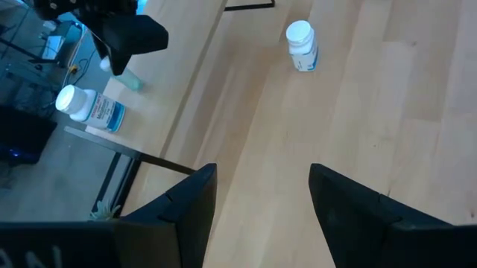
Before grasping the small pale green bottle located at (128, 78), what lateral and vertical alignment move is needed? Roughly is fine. The move is 19 cm to the left and 1 cm up.
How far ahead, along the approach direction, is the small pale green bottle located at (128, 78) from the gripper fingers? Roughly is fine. Roughly 30 cm ahead of the tips.
